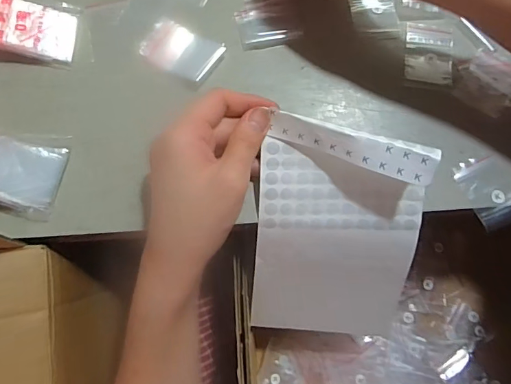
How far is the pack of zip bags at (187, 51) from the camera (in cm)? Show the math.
Opposite edges: (146, 35), (215, 67)
Real size ≈ 6.5 cm
Apparent size = √((215 − 146)² + (67 − 35)²) = 76 px
Focal length ≈ 420 px
Depth = focal length × real size ÷ apparent size = 420 × 6.5 ÷ 76 = 35.9 cm
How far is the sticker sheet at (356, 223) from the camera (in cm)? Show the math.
Opposite edges: (352, 129), (302, 330)
Real size ≈ 16.2 cm
Apparent size = √((352 − 302)² + (330 − 129)²) = 207 px
Depth = focal length × real size ÷ apparent size = 420 × 16.2 ÷ 207 = 32.9 cm
